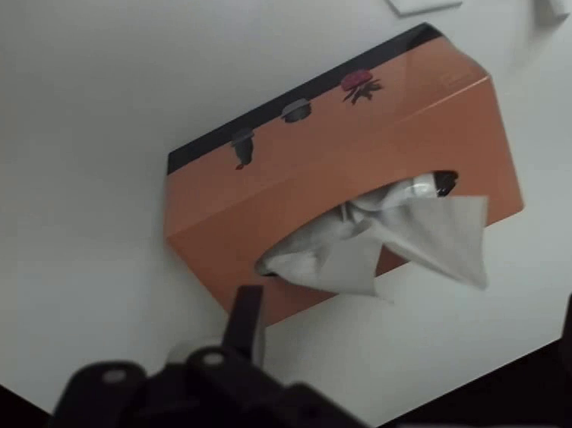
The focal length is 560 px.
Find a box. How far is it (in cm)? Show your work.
Pixel: (395, 118)
Edges: (176, 252), (498, 105)
Size in pixels = √((498 - 176)² + (252 - 105)²) = 354 px
True size ≈ 23.5 cm
Depth = focal length · true size / size in pixels = 560 · 23.5 / 354 = 37.2 cm
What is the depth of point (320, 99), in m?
0.422
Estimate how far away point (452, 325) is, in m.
0.679
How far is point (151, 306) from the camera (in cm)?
56.8
